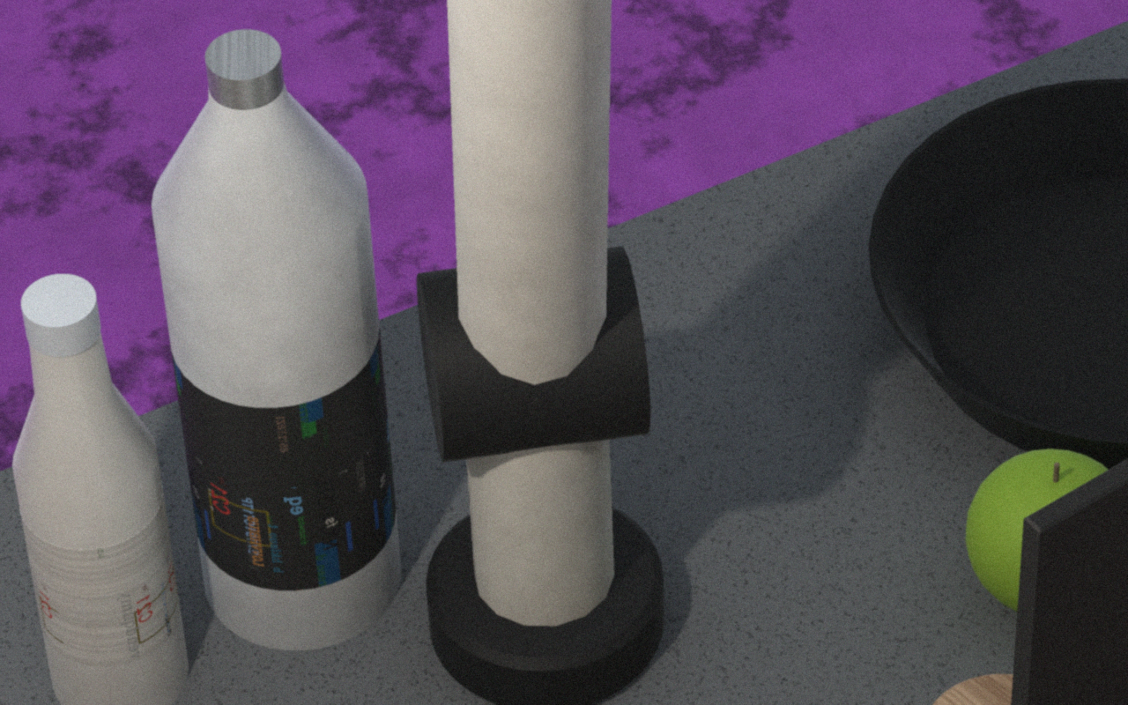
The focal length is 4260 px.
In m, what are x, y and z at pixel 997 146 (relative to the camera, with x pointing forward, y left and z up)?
(2.040, -0.207, 0.099)

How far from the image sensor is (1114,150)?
6.735 feet

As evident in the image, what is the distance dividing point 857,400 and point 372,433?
0.885 ft

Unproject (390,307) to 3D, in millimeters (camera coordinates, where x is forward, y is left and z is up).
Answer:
(3324, 135, 35)

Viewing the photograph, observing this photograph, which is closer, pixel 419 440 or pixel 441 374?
pixel 441 374

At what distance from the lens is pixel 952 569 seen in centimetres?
189.2

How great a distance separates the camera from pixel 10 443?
127.40 inches

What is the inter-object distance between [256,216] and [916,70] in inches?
73.01

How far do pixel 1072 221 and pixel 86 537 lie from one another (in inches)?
21.26

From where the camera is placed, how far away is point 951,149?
6.651ft

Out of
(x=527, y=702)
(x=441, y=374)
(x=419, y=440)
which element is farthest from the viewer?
(x=419, y=440)

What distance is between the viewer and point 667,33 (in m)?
3.54

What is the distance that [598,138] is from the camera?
1.60 metres

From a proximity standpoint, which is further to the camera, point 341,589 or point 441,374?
point 341,589

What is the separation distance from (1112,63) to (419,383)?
0.40m

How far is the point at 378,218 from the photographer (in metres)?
3.40

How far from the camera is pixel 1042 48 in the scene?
3511 millimetres

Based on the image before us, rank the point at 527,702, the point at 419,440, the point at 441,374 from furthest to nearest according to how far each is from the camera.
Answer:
1. the point at 419,440
2. the point at 527,702
3. the point at 441,374

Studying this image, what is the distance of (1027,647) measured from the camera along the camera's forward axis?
1371 mm

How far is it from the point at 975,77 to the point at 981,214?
1.46 metres

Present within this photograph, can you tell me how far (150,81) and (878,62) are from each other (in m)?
0.60

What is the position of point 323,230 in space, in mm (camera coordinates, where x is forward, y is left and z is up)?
(1709, 96, 49)
